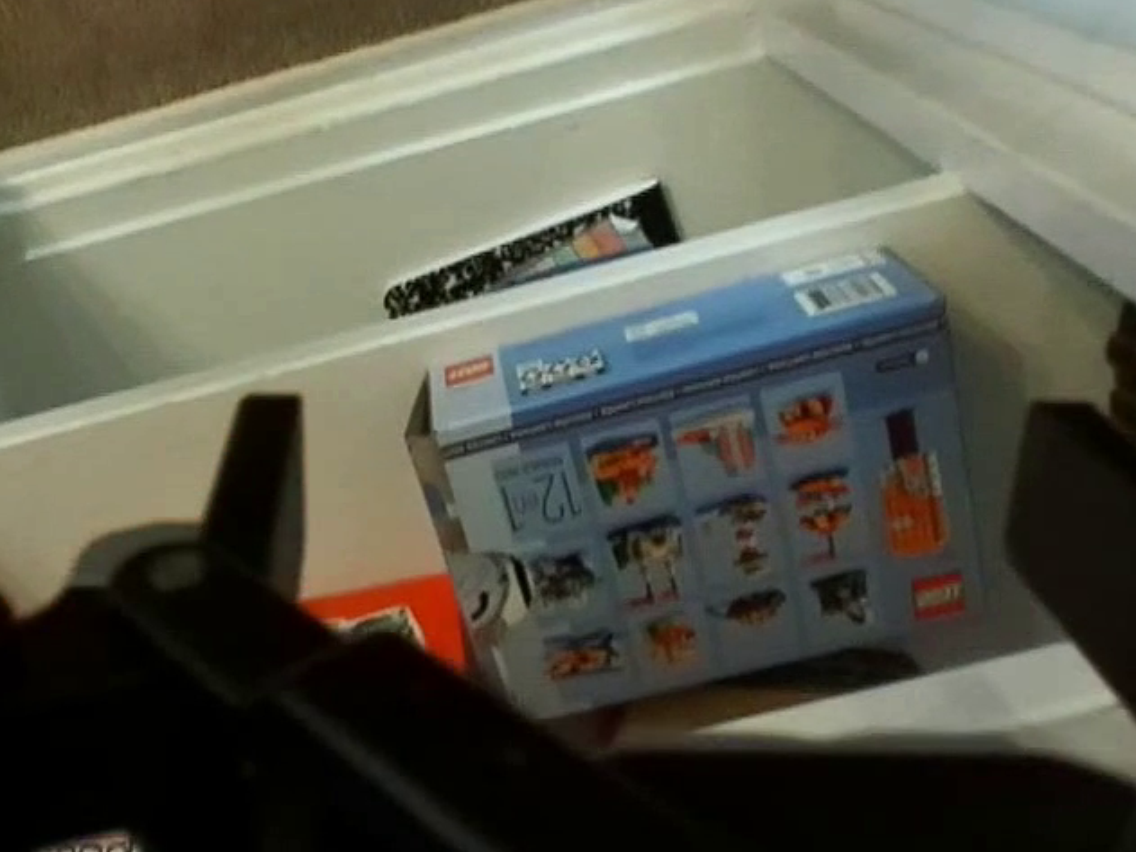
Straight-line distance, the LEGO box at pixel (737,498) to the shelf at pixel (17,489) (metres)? around 0.299 metres
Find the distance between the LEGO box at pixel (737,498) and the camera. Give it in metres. around 0.499 metres
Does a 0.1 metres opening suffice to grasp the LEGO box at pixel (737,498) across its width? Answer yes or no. no
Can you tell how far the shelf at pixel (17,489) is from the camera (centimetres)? around 56.4 centimetres
